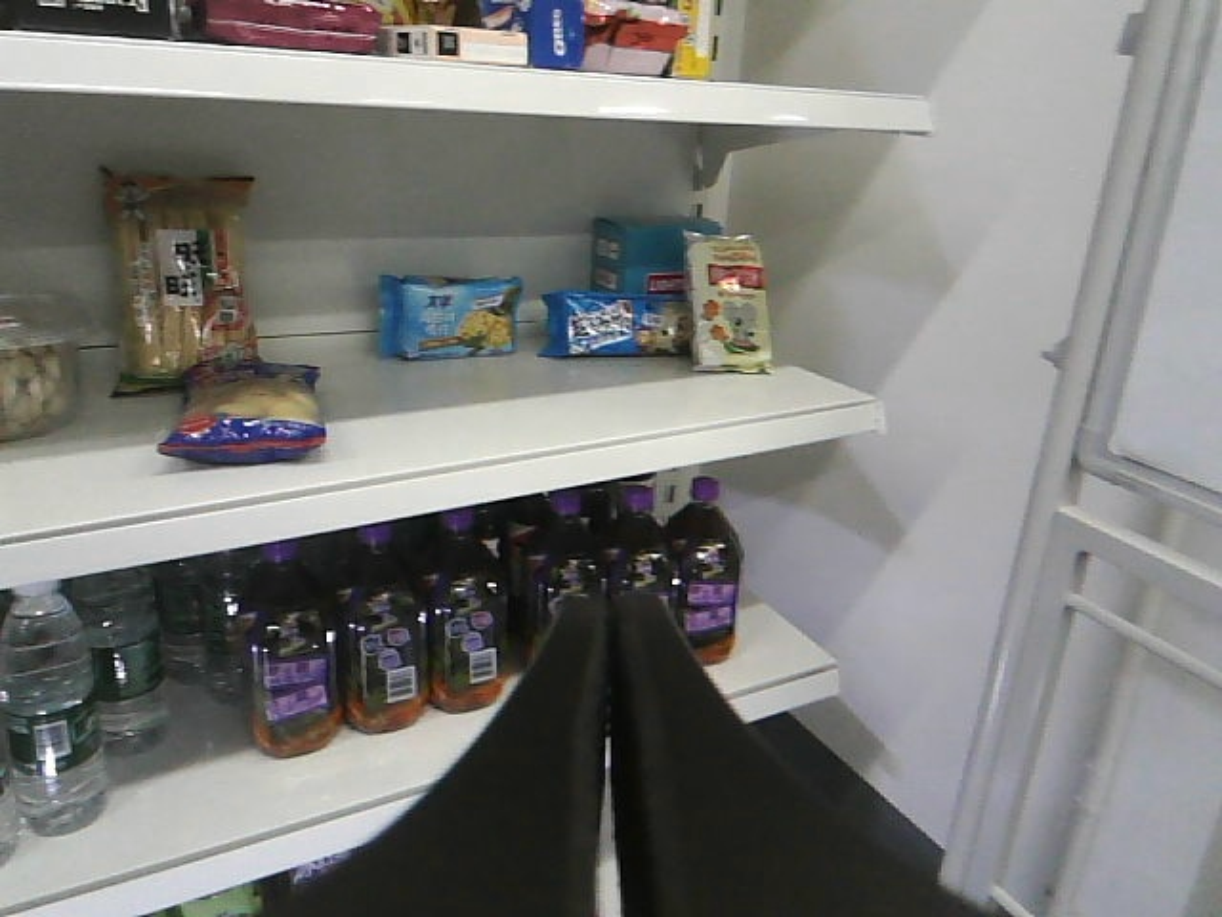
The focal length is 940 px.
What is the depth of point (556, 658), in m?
0.097
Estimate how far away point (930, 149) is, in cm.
111.1
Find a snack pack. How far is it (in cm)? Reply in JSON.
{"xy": [592, 323], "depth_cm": 105.1}
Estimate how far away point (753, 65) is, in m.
1.353
